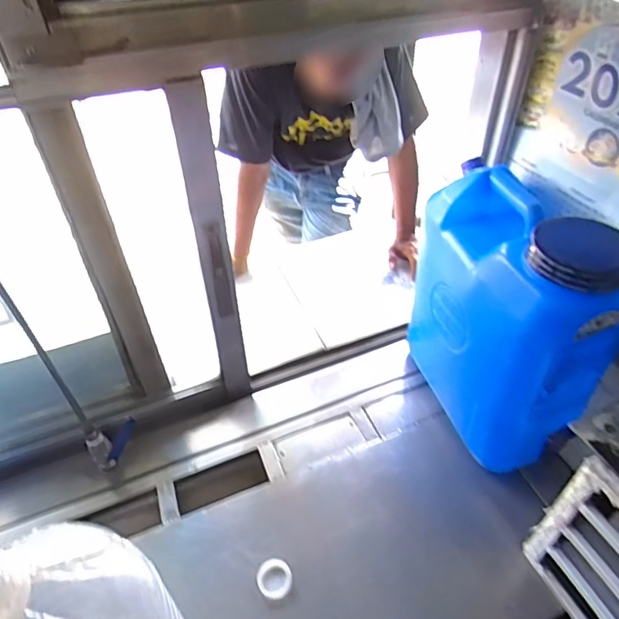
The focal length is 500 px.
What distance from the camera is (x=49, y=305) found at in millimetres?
1356

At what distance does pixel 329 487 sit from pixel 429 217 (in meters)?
0.47

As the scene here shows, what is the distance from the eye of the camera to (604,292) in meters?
0.57

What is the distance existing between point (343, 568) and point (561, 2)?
2.765ft

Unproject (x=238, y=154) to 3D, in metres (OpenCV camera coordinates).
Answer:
(-0.152, -0.335, 1.057)

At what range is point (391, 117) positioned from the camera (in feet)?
3.32

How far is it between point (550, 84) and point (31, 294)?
1.28 m

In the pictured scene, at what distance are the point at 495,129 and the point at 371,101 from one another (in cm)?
27.6

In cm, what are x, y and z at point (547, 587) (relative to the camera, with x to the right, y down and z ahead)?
(34.2, 39.7, 73.2)

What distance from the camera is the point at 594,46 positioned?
60.2cm

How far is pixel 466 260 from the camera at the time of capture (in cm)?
71.9

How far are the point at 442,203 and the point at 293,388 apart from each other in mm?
513

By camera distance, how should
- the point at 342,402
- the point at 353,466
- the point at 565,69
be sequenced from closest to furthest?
the point at 565,69
the point at 353,466
the point at 342,402

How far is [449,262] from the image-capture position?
0.75 meters

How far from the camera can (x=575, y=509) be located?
0.62 meters

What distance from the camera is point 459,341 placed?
29.87 inches

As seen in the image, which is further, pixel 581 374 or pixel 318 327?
pixel 318 327

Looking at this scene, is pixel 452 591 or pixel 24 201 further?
pixel 24 201

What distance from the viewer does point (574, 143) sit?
0.69 metres

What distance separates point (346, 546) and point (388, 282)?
687mm

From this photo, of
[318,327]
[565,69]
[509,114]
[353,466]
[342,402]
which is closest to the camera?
[565,69]

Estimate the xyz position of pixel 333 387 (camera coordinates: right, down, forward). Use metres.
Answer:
(0.053, 0.163, 1.074)
